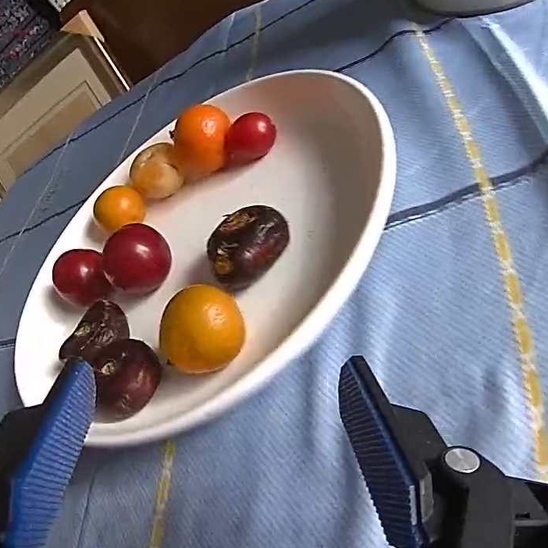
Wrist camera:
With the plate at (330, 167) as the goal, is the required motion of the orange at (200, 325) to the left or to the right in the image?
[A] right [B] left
[A]
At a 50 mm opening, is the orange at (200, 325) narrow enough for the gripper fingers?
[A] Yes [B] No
[A]
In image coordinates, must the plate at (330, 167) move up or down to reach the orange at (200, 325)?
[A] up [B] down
[B]
